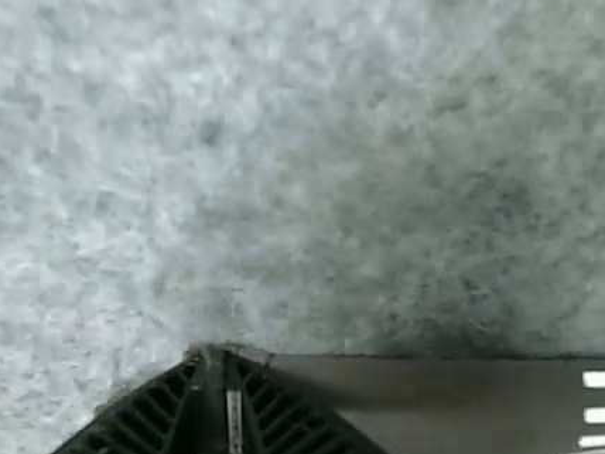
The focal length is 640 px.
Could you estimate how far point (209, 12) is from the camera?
0.09 meters

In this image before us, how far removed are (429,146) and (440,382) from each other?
0.04 meters

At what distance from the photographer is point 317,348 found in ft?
0.38

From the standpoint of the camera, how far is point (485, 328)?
0.382 ft

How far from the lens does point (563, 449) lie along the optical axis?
123 millimetres

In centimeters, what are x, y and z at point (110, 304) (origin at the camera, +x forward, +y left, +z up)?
(10.9, 3.3, -1.4)

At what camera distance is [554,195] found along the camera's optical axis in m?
0.11

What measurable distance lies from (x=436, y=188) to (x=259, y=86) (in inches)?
1.27

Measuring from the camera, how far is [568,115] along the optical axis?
0.329 ft

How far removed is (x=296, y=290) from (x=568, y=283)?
46 millimetres

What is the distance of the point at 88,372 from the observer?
0.381ft

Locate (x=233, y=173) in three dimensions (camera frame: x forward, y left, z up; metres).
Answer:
(0.100, 0.011, 0.008)

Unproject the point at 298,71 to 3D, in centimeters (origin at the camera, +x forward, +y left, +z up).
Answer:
(9.4, 0.1, 2.2)

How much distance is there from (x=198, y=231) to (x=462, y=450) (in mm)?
66

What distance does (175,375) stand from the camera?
0.11 meters

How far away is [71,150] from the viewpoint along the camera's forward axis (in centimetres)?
9.6

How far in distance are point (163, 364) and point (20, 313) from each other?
2.7 cm

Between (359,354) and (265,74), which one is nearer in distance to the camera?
(265,74)

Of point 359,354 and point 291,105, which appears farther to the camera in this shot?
point 359,354

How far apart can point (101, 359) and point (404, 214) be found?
0.06 m
